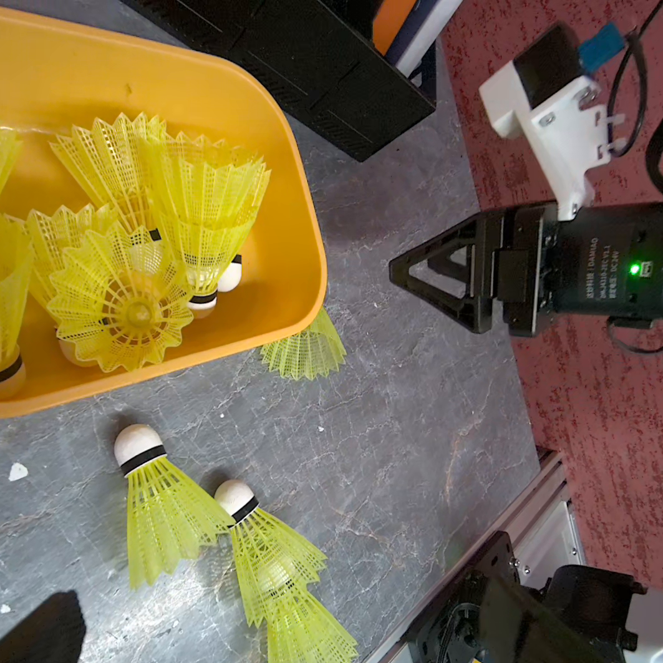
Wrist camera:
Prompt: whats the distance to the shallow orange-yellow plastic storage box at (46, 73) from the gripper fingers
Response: About 26.0 centimetres

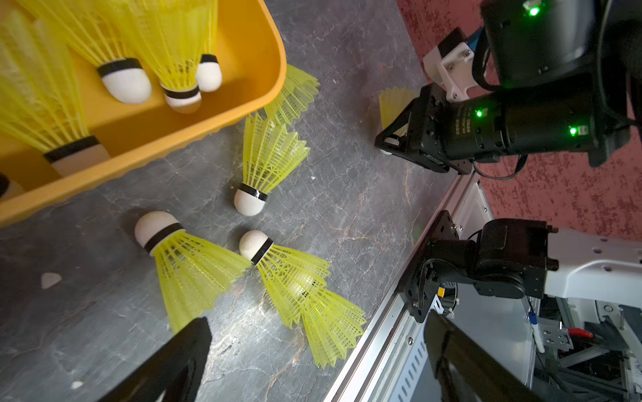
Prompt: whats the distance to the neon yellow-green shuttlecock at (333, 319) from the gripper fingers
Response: About 12.7 centimetres

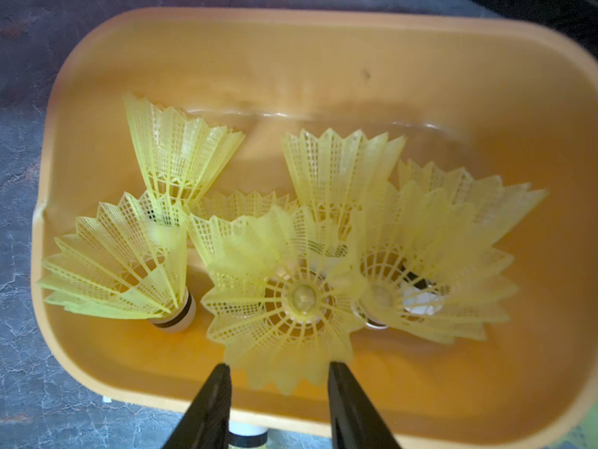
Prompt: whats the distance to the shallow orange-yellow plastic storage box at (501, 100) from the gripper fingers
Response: About 16.1 centimetres

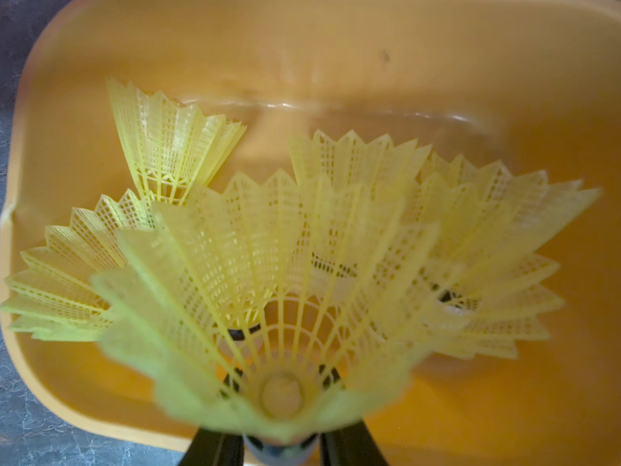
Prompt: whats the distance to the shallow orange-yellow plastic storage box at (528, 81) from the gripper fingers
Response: About 15.6 centimetres

